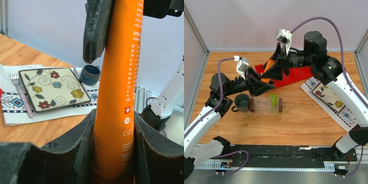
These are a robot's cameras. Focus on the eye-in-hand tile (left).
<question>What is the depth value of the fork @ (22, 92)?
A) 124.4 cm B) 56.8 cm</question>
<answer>B</answer>
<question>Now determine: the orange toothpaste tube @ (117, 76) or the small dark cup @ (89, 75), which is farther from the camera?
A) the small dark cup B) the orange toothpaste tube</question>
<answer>A</answer>
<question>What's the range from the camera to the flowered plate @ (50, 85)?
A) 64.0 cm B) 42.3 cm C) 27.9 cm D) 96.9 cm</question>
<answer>A</answer>
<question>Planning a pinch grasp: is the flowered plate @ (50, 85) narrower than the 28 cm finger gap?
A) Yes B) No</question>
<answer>A</answer>
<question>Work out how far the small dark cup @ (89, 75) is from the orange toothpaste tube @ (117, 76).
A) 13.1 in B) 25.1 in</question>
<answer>B</answer>
